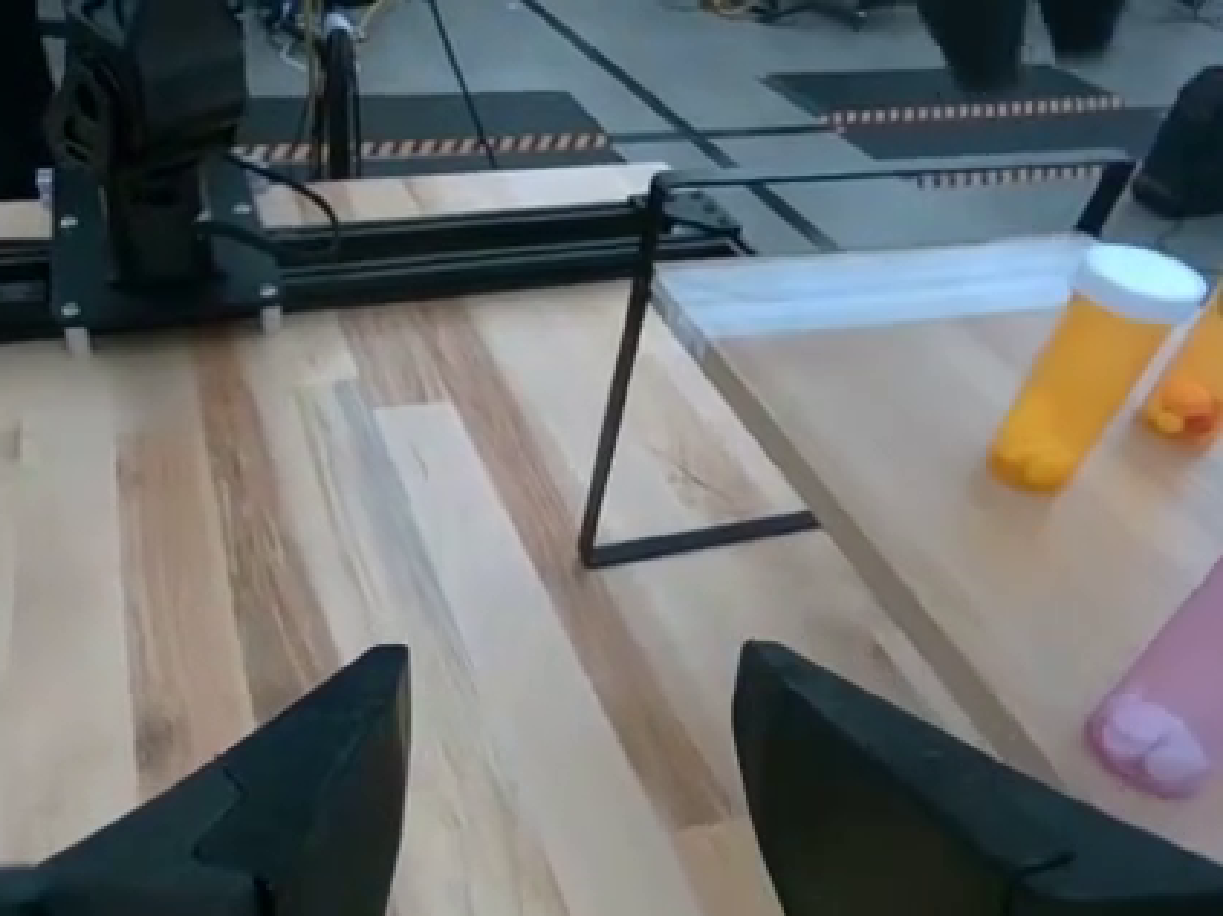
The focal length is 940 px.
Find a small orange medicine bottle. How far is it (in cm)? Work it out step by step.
Position in the image: (1143, 290)
Edges: (1036, 490), (1155, 252)
Size in the image = √((1155 − 1036)² + (490 − 252)²) = 266 px
Actual size ≈ 6.4 cm
Depth = focal length × actual size ÷ size in the image = 940 × 6.4 ÷ 266 = 22.6 cm
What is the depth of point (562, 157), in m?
2.831
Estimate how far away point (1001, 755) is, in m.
0.201
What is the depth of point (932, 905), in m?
0.067
